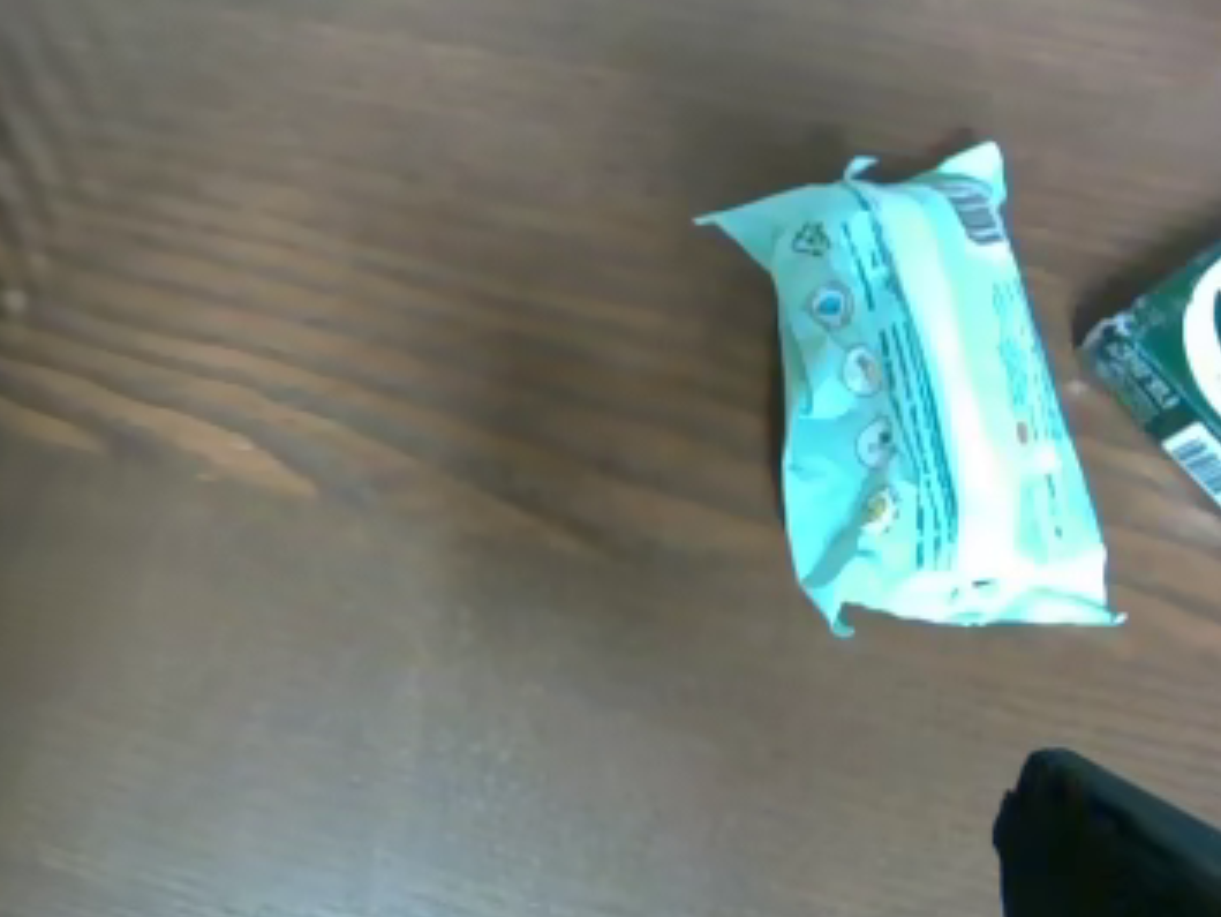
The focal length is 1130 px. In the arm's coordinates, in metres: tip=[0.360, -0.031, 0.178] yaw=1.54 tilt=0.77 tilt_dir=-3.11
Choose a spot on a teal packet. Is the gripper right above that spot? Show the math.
Teal packet: at (925, 389)
Spot straight below the gripper: (489, 797)
Gap right in the picture ≈ 0.101 m
Gap up in the picture ≈ 0.089 m
Picture right, in the arm's axes = (cos(yaw), sin(yaw)) = (cos(1.54), sin(1.54)) = (0.031, 1.000)
Picture up, in the arm's axes = (-sin(yaw), cos(yaw)) = (-1.000, 0.031)
Move = gap right × picture right + gap up × picture up = 0.101 × (0.031, 1.000) + 0.089 × (-1.000, 0.031) = (-0.086, 0.104) m
Target = tip + move = (0.360, -0.031) + (-0.086, 0.104) = (0.274, 0.073) m
Length of the move = √((-0.086)² + 0.104²) = 0.135 m
Lined up (within 0.02 m)? 0.135 ≥ 0.02, so no
